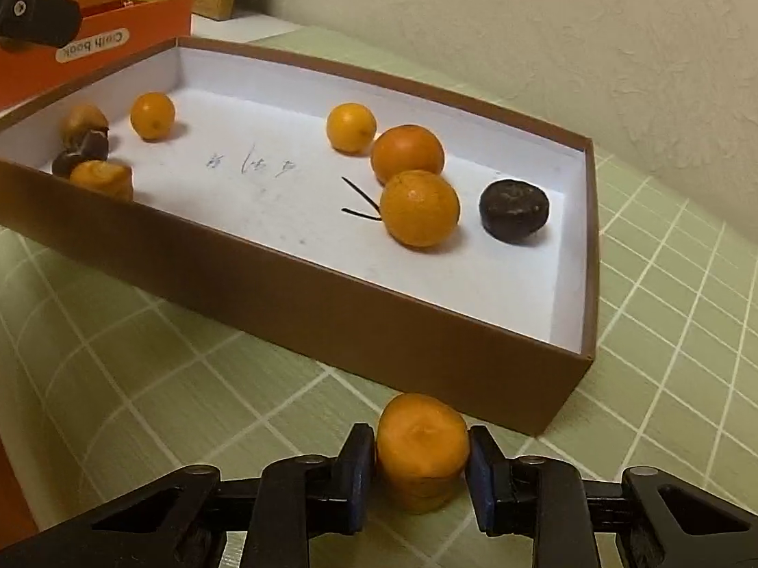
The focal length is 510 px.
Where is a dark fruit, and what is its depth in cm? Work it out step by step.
Position in the image: (513, 207)
Opposite edges: (479, 211), (548, 211)
Apparent span = 548 - 479 = 69 px
Actual span ≈ 3.8 cm
Distance = focal length × actual span / apparent span = 510 × 3.8 / 69 = 28.1 cm
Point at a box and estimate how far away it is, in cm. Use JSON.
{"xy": [479, 340], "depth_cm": 16.4}
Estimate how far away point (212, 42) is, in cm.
33.3
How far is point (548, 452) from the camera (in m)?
0.186
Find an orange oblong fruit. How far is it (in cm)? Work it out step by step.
Position in the image: (418, 204)
Opposite edges: (379, 209), (459, 209)
Apparent span = 459 - 379 = 80 px
Actual span ≈ 3.9 cm
Distance = focal length × actual span / apparent span = 510 × 3.9 / 80 = 24.9 cm
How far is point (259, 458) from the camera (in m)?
0.158
